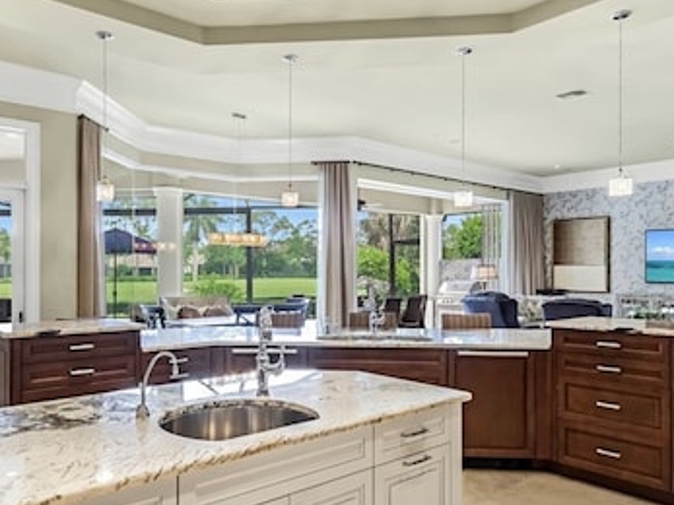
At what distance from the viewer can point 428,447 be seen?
85.9 inches

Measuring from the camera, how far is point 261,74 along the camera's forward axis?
560 centimetres

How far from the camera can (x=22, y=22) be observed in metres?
3.74

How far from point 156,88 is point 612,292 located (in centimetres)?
850

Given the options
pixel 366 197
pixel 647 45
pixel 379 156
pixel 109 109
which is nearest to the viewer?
pixel 647 45

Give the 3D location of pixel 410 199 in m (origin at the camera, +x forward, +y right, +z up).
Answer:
(11.82, 1.42, 1.02)

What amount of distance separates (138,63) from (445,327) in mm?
3543

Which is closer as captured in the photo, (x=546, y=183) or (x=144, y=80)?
(x=144, y=80)

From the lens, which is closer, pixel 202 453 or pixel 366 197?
pixel 202 453

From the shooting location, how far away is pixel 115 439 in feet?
5.38

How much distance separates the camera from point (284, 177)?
8.63 meters

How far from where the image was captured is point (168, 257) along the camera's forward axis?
352 inches

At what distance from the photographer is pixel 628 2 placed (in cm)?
359

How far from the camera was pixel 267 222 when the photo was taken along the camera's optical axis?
10780 millimetres

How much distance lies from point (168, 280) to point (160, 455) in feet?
25.4

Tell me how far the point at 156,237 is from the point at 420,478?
24.9 ft

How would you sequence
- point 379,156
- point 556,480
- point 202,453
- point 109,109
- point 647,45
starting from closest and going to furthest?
1. point 202,453
2. point 556,480
3. point 647,45
4. point 109,109
5. point 379,156

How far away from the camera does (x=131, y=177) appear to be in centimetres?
832

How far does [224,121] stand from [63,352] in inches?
172

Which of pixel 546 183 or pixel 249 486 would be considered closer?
pixel 249 486

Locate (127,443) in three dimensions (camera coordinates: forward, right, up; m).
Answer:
(1.60, -0.59, -0.54)

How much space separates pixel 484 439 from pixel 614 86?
3.92m

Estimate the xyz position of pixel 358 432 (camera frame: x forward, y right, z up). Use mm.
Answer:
(1936, 67, -596)
